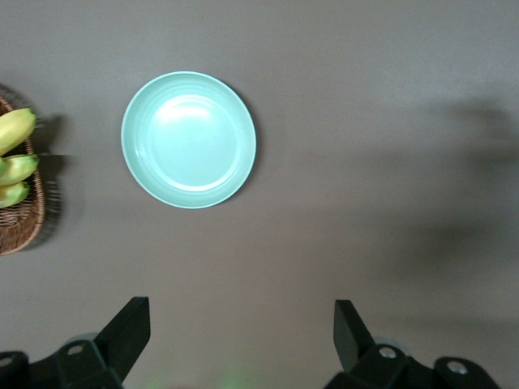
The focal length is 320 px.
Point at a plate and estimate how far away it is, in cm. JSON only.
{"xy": [188, 140], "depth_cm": 47.9}
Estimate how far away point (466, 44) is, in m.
0.43
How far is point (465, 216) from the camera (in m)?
0.49
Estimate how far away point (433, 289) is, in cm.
52.9
